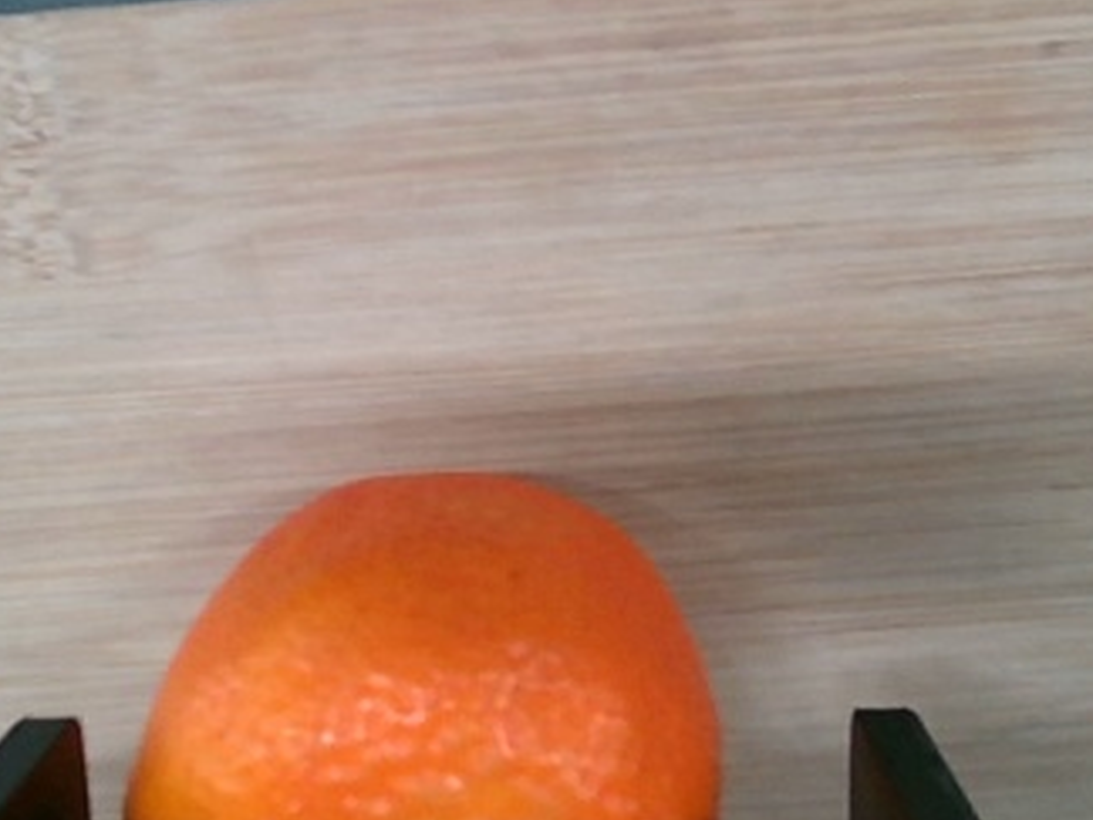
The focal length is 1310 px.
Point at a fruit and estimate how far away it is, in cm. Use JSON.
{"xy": [423, 794], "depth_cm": 12.7}
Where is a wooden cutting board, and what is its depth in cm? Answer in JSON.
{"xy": [1081, 342], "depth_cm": 17.4}
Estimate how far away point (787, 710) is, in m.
0.18
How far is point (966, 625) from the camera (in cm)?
18.0
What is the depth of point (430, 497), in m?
0.15
